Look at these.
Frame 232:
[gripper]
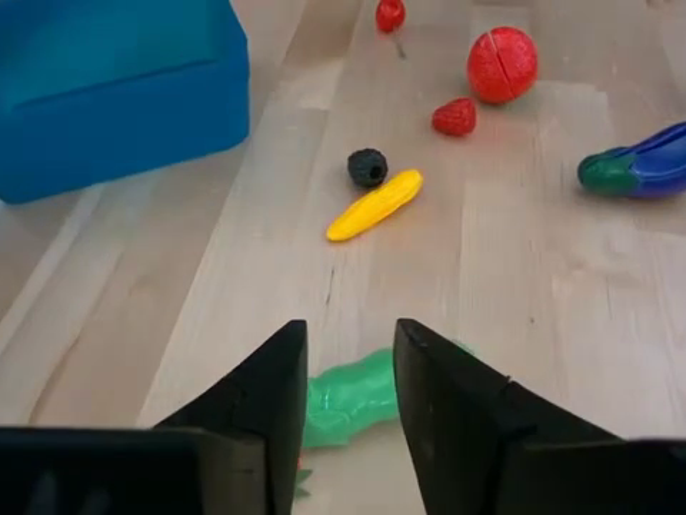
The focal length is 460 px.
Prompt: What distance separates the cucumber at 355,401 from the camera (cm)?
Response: 18.5 cm

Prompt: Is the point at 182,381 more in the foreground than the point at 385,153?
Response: yes

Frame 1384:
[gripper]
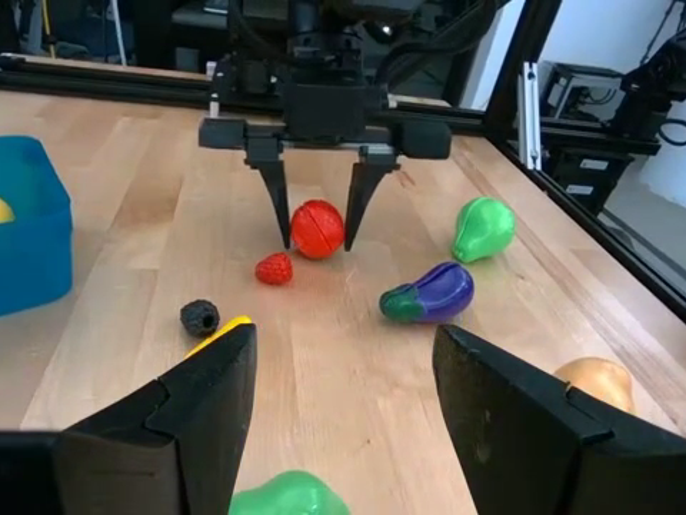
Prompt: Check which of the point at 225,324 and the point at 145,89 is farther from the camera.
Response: the point at 145,89

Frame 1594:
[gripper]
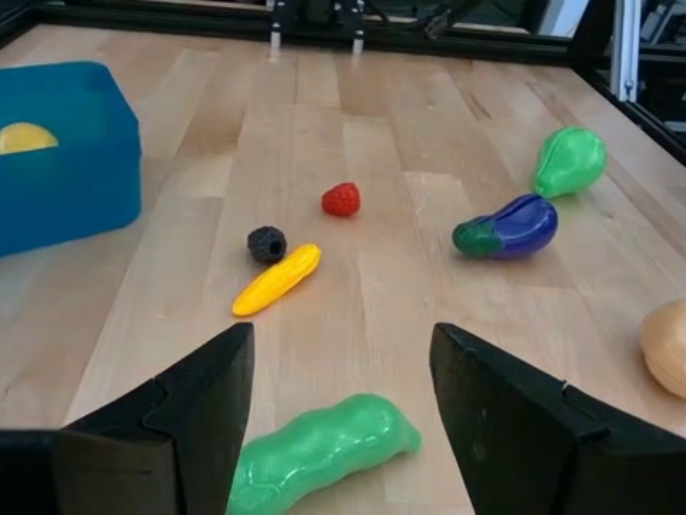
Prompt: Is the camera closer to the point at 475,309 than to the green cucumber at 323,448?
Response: no

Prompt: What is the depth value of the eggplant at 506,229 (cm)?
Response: 30.0 cm

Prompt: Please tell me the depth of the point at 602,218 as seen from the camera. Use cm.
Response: 37.3 cm

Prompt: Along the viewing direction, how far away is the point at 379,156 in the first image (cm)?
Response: 27.1 cm

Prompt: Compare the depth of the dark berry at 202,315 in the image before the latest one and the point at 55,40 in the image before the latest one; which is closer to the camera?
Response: the dark berry at 202,315 in the image before the latest one

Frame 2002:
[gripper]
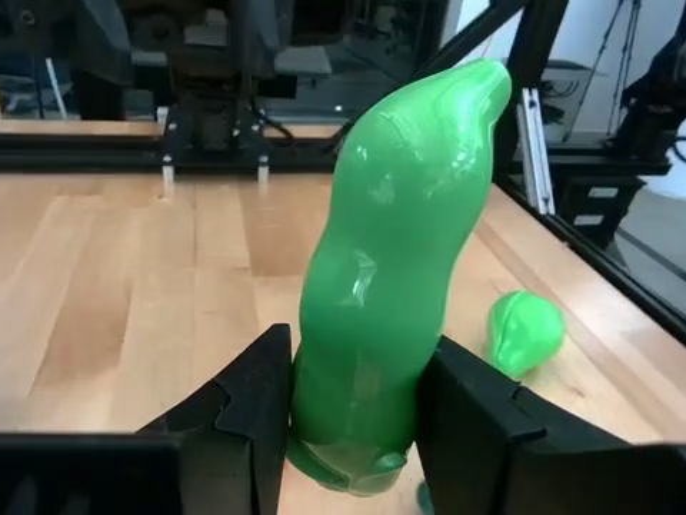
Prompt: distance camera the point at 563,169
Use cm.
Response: 64.6 cm

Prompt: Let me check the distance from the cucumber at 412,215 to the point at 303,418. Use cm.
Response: 4.4 cm

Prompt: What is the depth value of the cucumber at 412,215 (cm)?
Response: 7.6 cm

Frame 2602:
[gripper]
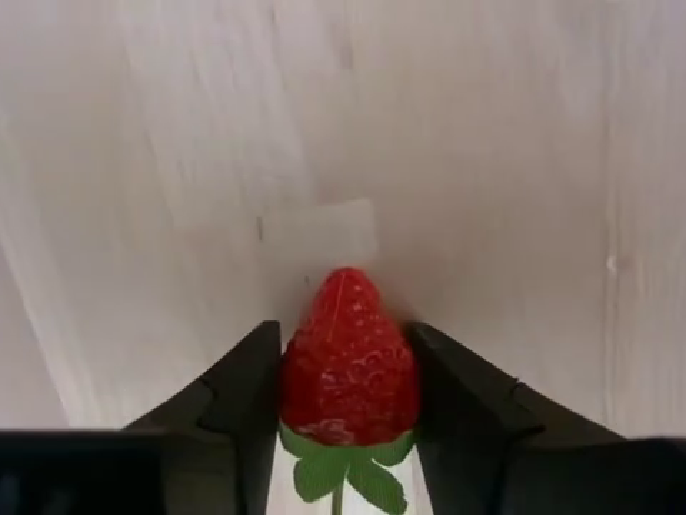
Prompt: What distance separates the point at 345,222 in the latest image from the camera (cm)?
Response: 10.1 cm

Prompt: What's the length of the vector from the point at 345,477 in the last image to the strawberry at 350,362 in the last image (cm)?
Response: 2.1 cm

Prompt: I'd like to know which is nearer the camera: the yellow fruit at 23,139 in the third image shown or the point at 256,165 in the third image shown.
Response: the yellow fruit at 23,139 in the third image shown

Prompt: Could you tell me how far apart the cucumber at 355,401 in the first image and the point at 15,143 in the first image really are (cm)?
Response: 22.9 cm

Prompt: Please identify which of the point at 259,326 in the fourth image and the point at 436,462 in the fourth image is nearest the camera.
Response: the point at 436,462 in the fourth image

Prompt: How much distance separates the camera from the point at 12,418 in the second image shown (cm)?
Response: 21.2 cm

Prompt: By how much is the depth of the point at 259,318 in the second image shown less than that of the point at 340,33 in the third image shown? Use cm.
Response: 28.7 cm

